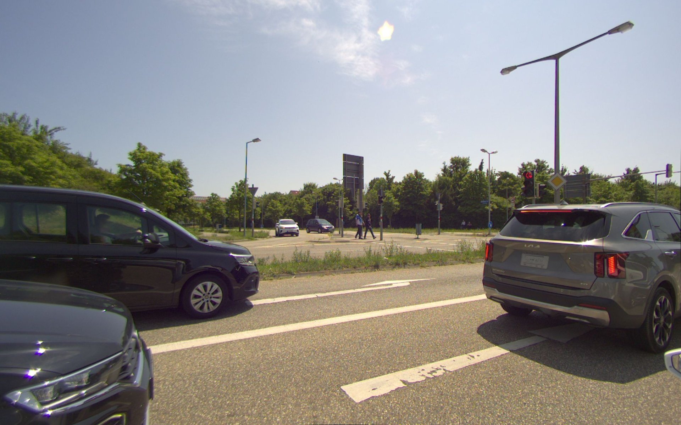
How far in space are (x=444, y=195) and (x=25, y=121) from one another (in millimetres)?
54175

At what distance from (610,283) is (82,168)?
38.7 meters

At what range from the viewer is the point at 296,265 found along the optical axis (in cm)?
892

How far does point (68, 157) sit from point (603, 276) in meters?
37.0

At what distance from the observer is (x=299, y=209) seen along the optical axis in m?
75.1

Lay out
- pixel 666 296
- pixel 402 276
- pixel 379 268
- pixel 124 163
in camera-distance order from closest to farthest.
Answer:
1. pixel 666 296
2. pixel 402 276
3. pixel 379 268
4. pixel 124 163

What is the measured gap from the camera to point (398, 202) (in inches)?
2399

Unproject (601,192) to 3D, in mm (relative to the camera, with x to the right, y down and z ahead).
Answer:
(41319, -3408, 55827)

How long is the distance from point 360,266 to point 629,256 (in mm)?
6426

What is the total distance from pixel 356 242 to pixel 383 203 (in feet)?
128

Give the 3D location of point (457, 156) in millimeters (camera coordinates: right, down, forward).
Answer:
(22061, -10844, 67420)

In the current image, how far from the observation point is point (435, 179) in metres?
64.9

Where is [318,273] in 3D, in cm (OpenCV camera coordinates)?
(-61, 141, 870)

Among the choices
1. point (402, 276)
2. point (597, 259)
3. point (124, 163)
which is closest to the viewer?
point (597, 259)

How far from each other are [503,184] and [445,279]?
57.8 metres

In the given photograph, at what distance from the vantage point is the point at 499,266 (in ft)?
15.3

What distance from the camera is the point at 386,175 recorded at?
237 ft

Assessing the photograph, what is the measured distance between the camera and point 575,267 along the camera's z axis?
3954 mm

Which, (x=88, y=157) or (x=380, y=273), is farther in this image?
(x=88, y=157)

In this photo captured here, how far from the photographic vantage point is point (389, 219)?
67.4 meters

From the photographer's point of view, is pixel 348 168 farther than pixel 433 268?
Yes

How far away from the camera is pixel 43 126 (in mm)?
31669

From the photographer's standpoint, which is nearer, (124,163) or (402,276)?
(402,276)
